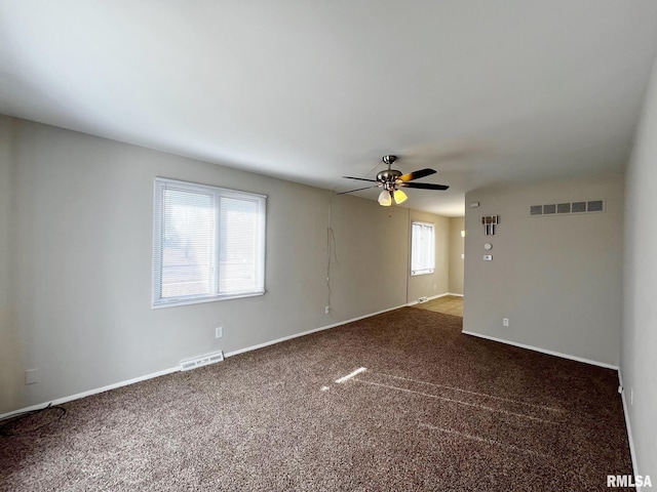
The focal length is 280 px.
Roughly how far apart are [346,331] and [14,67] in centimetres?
465

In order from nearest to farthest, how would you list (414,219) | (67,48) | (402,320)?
(67,48)
(402,320)
(414,219)

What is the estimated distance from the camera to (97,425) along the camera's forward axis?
87.8 inches

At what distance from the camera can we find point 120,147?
2857 millimetres

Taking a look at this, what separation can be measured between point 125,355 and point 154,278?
0.82 metres

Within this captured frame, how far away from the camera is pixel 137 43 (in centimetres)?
146

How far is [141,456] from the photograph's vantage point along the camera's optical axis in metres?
1.92

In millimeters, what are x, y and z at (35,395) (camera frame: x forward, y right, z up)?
(2428, -2573, -1311)

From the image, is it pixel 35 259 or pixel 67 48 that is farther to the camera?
pixel 35 259

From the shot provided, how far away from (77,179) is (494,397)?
454 cm

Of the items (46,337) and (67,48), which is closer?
(67,48)

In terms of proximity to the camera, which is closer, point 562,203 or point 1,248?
point 1,248

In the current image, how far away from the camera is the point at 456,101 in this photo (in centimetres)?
193

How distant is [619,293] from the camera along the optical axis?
11.4 feet

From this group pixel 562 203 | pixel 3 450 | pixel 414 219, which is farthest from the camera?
pixel 414 219

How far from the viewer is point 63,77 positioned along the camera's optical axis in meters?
1.76

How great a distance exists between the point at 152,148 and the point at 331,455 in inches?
133

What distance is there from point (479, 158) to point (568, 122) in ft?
3.01

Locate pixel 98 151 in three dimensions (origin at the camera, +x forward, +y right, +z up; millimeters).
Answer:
(2732, -2277, 938)

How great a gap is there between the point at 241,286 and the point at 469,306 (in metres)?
3.83

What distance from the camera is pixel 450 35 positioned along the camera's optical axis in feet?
4.38

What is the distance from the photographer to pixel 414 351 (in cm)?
397

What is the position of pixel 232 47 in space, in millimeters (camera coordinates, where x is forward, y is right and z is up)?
(1469, -510, 1055)
